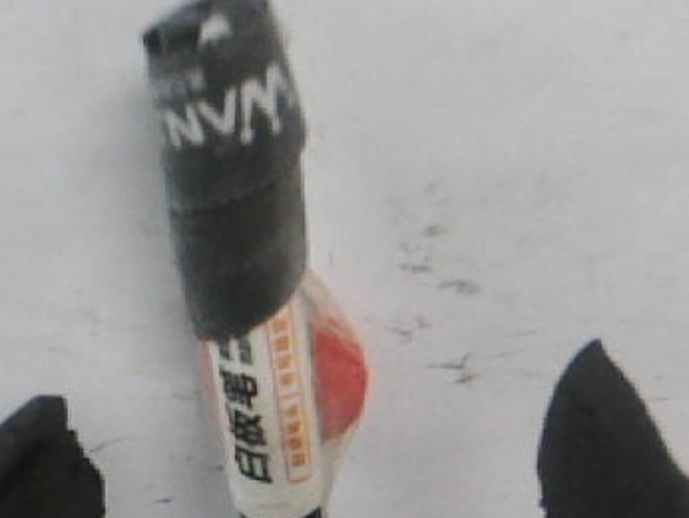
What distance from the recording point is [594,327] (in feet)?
0.573

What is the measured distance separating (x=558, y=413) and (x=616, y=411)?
0.43 inches

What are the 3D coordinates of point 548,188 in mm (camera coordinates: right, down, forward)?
(34, -12, 163)

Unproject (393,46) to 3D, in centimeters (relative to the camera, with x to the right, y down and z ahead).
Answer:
(0.8, -3.3, 15.3)

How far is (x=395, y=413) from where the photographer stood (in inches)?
7.28

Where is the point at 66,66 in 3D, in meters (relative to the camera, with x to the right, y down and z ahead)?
(-0.045, -0.031, 0.157)

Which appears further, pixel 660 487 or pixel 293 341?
pixel 293 341

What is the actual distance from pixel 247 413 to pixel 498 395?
52 millimetres

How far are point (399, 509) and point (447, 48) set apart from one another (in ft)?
0.303

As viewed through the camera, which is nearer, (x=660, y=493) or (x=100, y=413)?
(x=660, y=493)

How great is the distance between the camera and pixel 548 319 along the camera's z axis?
0.175 m

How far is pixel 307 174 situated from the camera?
0.163 m

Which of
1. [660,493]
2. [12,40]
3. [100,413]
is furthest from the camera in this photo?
[100,413]

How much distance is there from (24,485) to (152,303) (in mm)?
78

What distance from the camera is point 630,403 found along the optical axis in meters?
0.106

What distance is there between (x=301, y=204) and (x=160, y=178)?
0.101 feet

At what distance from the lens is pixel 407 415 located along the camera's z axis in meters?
0.185

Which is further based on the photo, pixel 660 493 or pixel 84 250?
pixel 84 250

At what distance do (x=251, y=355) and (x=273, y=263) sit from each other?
15 mm

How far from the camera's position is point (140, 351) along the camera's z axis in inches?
7.13

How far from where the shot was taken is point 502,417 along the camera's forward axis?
0.184 meters

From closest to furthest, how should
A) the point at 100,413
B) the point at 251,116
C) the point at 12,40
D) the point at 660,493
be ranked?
the point at 660,493
the point at 251,116
the point at 12,40
the point at 100,413

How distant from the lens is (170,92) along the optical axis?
0.433ft
